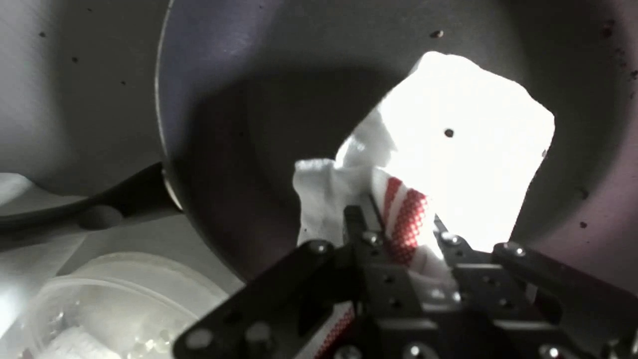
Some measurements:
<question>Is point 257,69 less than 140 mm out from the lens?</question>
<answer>No</answer>
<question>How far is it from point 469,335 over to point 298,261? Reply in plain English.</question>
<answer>The distance of point 469,335 from point 298,261 is about 51 mm.</answer>
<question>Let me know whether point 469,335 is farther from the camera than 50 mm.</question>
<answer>Yes</answer>
